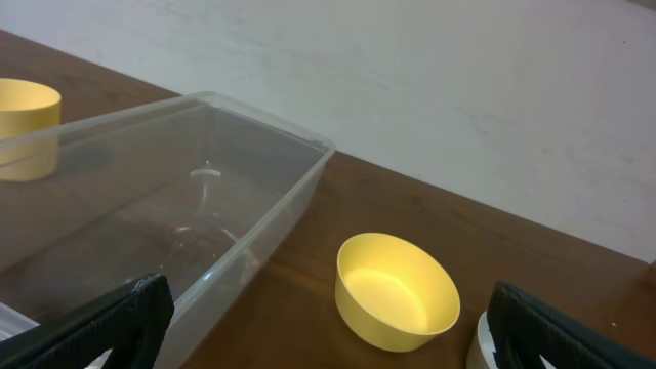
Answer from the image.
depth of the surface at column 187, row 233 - 35 centimetres
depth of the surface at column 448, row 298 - 32 centimetres
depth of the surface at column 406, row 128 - 56 centimetres
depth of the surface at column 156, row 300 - 9 centimetres
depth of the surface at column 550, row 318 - 7 centimetres
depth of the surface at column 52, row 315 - 24 centimetres
